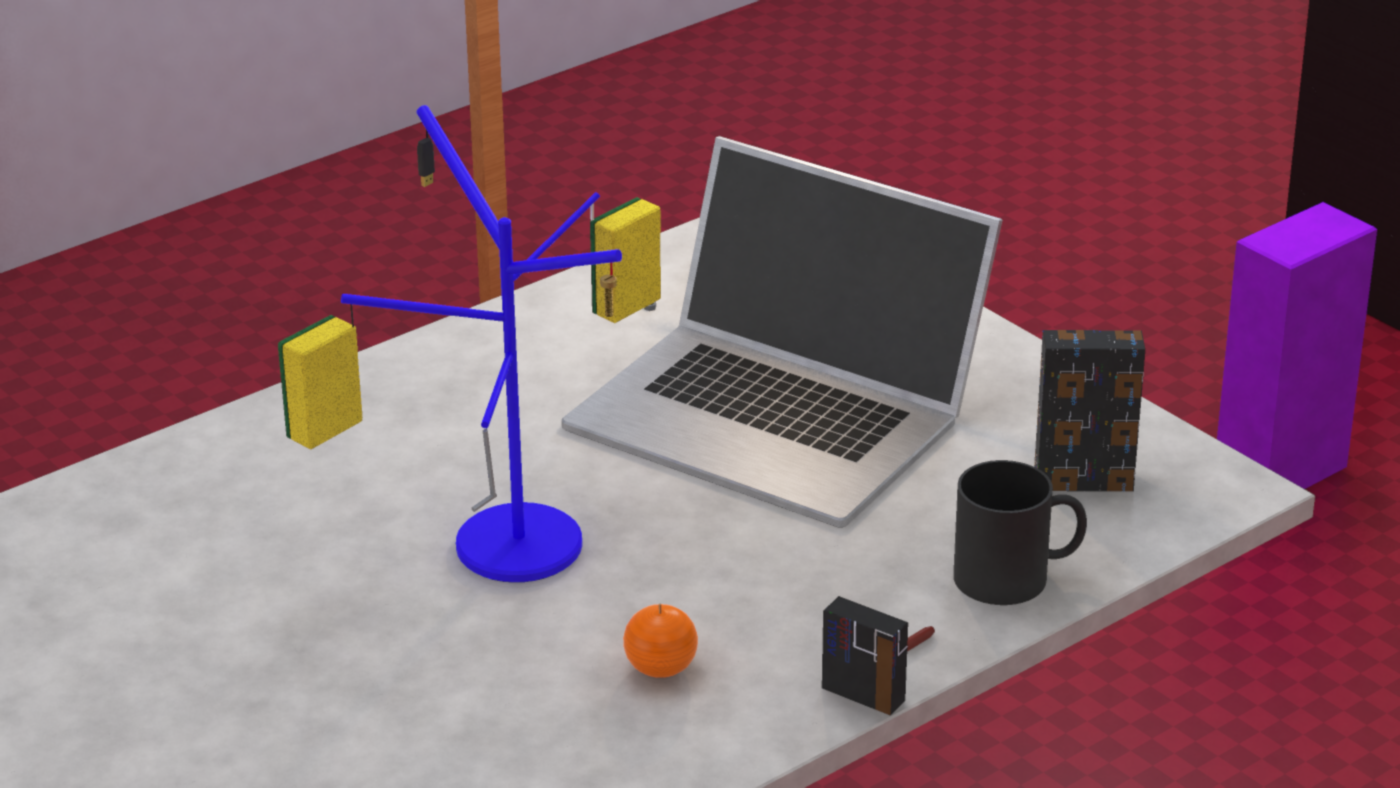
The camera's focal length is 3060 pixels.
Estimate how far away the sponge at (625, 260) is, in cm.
303.3
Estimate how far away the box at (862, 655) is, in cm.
295.1
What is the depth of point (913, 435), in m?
3.185
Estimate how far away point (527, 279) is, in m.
5.290
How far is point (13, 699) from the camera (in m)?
2.836
